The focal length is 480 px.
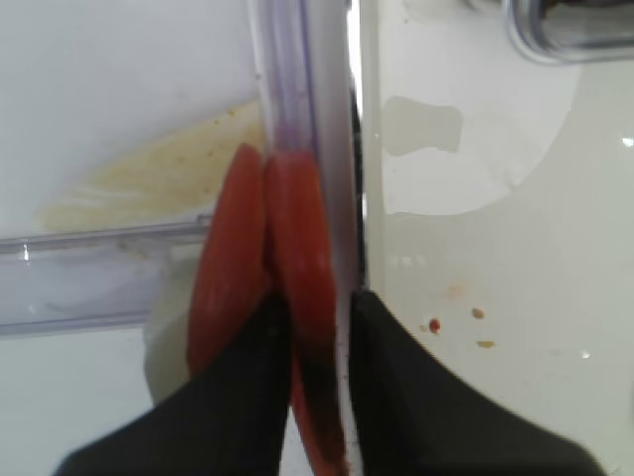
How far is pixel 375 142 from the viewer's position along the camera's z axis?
0.463 feet

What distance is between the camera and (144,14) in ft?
0.410

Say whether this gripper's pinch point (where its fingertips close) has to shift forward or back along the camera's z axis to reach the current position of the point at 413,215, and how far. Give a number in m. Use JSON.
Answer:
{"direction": "forward", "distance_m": 0.031}

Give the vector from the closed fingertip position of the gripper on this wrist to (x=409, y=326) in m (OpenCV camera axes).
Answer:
(0.031, 0.011, 0.049)

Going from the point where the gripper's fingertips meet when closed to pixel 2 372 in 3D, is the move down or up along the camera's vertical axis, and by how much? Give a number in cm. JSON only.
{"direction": "down", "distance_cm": 2.7}

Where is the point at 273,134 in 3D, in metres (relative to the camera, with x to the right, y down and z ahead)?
(-0.013, -0.023, 0.139)

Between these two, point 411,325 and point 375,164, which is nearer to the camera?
point 375,164

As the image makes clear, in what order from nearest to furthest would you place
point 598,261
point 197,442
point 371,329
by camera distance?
point 197,442
point 371,329
point 598,261

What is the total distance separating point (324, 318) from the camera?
0.097 metres

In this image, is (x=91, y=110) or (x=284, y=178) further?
(x=91, y=110)

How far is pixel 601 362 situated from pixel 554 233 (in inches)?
2.38

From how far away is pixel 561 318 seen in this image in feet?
0.558

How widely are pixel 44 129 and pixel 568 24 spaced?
0.475ft

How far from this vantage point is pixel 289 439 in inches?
7.65

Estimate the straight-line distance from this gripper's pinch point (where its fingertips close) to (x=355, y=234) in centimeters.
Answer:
4.1

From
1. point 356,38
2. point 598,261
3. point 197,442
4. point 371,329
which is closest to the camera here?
point 197,442

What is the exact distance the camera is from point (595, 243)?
0.158 meters

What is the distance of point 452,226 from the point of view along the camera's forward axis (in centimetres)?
15.4

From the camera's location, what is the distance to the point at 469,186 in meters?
0.148

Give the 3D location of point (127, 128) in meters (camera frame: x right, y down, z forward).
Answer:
(-0.054, -0.024, 0.137)

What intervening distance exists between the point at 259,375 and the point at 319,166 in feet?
0.252

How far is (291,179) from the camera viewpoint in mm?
96

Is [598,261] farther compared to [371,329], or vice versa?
[598,261]

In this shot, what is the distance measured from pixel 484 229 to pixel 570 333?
0.181ft

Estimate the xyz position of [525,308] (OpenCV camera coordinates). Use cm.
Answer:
(7.1, 3.2, 16.8)

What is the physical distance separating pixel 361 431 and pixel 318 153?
0.075 meters

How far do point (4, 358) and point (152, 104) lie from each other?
0.354ft
